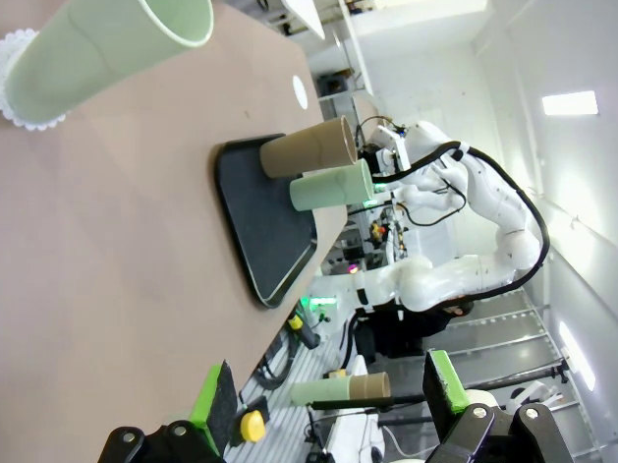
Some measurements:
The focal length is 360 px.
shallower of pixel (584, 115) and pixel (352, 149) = pixel (352, 149)
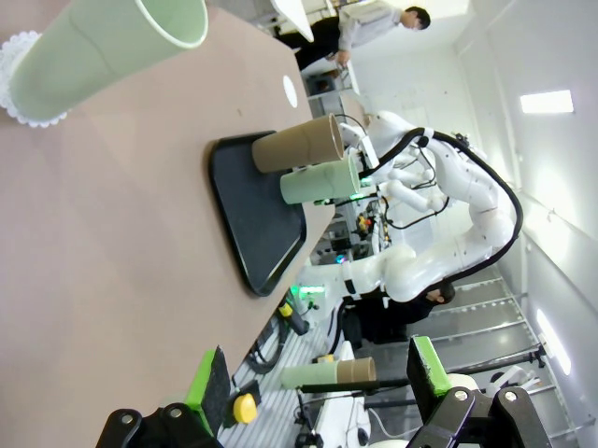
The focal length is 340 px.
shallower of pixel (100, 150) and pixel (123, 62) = pixel (123, 62)
